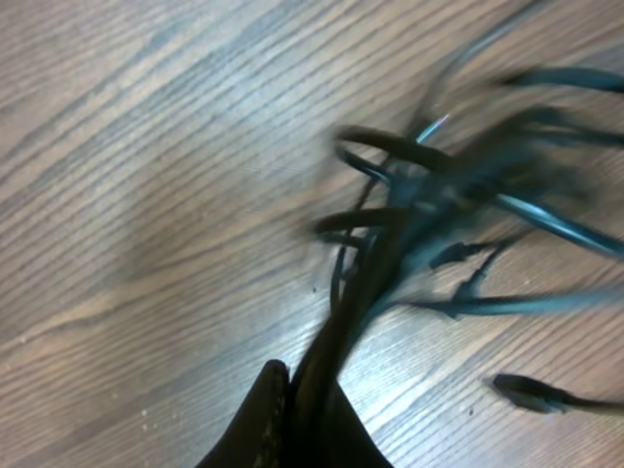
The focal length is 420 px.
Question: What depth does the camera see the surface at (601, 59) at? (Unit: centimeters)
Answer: 29.7 cm.

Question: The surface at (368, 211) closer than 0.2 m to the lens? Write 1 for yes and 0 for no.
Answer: 0

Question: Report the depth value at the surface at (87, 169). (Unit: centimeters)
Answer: 24.5 cm.

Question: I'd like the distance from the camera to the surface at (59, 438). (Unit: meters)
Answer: 0.268 m.

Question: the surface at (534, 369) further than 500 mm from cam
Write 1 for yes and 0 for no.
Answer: 0

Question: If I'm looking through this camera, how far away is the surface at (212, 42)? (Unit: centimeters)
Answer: 24.7 cm.

